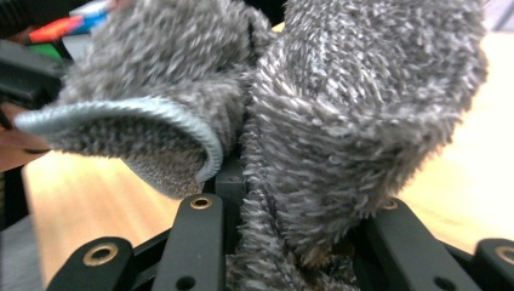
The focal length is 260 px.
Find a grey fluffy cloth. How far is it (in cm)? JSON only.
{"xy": [370, 75], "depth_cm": 5.8}
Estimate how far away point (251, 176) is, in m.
0.077
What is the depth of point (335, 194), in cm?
6.1
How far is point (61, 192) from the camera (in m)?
0.320
